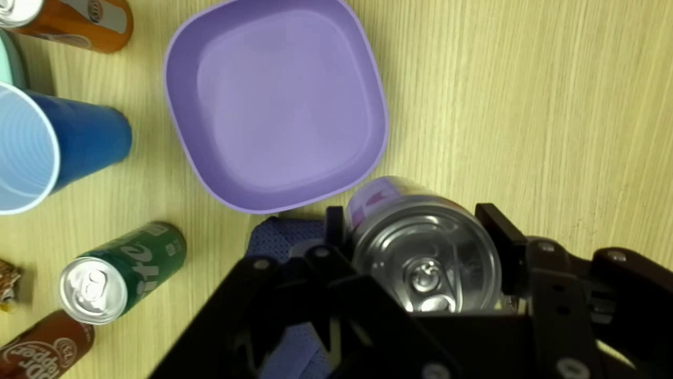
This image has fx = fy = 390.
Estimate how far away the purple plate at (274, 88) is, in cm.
34.1
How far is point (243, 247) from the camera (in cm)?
39.0
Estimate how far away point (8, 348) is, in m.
0.334
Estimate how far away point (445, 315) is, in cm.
9.9
